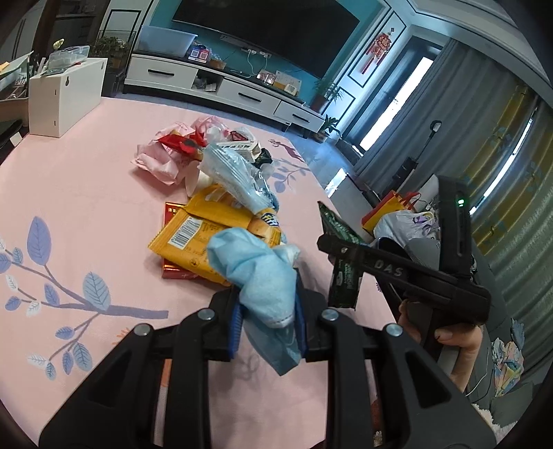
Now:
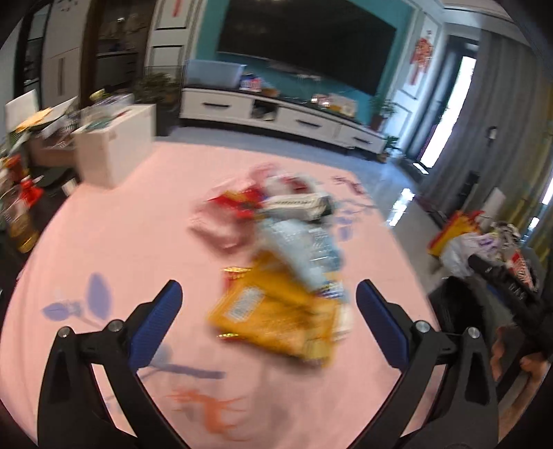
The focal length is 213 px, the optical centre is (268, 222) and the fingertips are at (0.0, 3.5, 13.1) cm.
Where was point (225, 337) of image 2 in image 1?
[167, 269]
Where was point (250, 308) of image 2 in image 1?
[192, 235]
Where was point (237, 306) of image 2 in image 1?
[178, 235]
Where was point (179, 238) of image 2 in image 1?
[121, 179]
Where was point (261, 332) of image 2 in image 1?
[203, 259]
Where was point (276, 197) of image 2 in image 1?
[218, 143]
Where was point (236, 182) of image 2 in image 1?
[180, 127]
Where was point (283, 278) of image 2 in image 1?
[224, 206]
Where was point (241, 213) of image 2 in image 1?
[185, 149]
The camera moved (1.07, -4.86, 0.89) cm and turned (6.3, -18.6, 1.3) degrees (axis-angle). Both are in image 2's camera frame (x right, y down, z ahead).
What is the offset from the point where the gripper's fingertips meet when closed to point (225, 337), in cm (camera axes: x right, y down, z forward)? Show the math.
Same point in image 1: (167, 269)
Lens distortion: too large to triangulate
Estimated depth ~ 18.9 cm
Right of the camera ~ -4.3 cm
Down from the camera ~ 11.6 cm
From the fingertips = (right, down, depth) - fingertips = (-4.3, 11.6, 18.9) - (0.0, 3.5, 13.1) = (-4.3, 8.1, 5.8) cm
If I closed now, would that point be between the fingertips? no
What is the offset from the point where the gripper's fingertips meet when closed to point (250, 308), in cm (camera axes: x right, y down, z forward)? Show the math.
Same point in image 1: (192, 235)
Lens distortion: too large to triangulate
Estimated depth ~ 19.6 cm
Right of the camera ~ -1.7 cm
Down from the camera ~ 8.4 cm
From the fingertips = (right, down, depth) - fingertips = (-1.7, 8.4, 19.6) - (0.0, 3.5, 13.1) = (-1.7, 4.9, 6.5) cm
If I closed now, would that point be between the fingertips? no
